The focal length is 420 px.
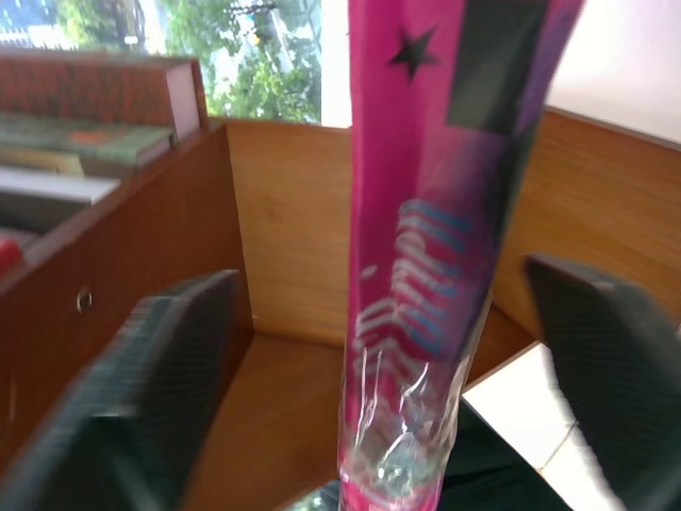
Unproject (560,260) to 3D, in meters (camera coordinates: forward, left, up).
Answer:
(0.088, -0.046, -0.001)

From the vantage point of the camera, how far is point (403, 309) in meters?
0.08

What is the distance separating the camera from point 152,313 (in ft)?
0.24

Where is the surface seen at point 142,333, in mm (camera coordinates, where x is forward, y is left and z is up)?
(67, 32, -12)

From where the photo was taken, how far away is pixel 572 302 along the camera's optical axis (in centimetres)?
7.9

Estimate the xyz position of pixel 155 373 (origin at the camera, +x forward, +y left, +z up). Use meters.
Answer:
(0.063, 0.028, -0.017)

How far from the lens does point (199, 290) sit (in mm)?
82

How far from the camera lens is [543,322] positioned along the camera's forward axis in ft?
0.29

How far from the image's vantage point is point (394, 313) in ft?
0.28

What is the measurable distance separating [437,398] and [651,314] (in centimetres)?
5.0

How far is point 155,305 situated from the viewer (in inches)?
2.99

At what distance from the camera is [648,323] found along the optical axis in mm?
66

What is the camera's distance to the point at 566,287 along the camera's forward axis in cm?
8.1

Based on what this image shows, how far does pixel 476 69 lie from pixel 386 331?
0.05 meters
